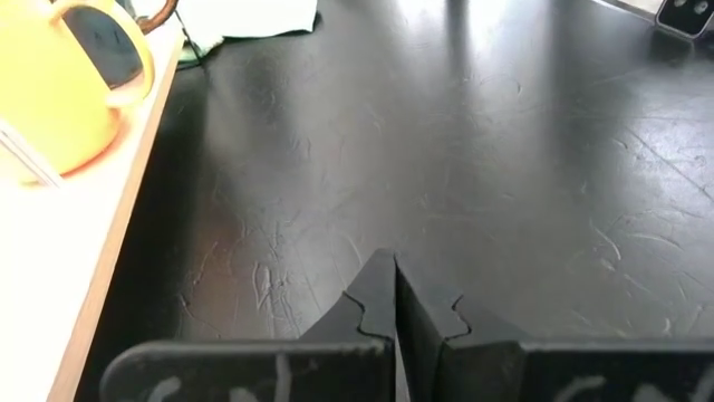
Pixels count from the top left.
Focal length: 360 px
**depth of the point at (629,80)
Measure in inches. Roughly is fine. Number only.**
10

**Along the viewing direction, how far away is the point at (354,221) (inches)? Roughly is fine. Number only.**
8

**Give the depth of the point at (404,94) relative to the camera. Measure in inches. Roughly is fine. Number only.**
12

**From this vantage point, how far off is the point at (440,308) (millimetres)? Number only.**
68

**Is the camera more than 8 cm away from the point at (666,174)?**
Yep

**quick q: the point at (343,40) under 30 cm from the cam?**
Nope

